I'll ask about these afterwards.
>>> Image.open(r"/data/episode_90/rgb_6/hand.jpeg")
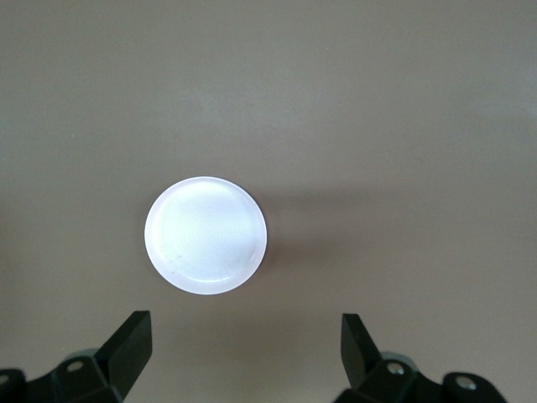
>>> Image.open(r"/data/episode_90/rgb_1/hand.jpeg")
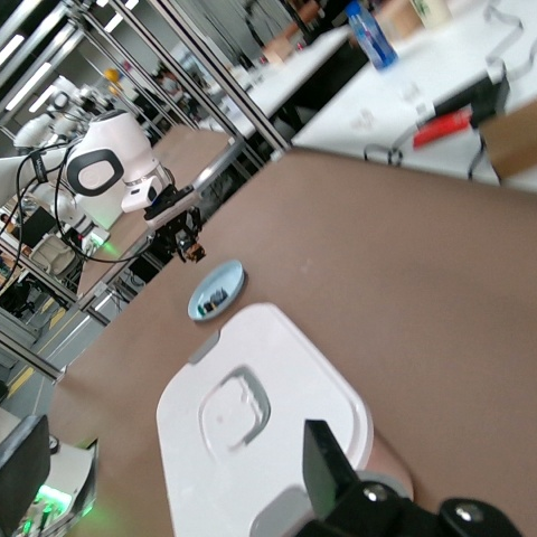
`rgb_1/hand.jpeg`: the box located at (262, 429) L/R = right
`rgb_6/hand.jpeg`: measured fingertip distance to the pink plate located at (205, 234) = 36.0 cm
